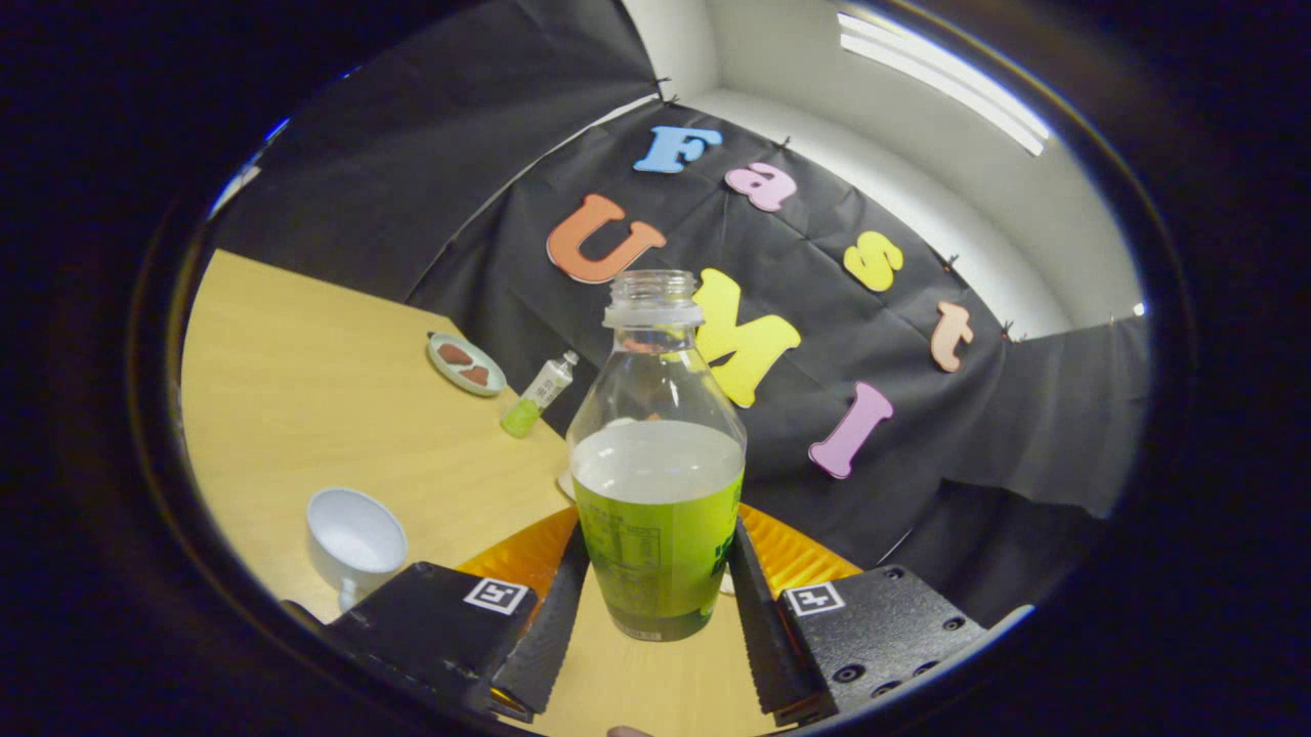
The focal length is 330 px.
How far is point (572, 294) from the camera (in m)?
0.87
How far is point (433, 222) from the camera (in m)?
0.73
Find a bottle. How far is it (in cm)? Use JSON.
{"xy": [658, 433], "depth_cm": 9.6}
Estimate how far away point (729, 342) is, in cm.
87.0
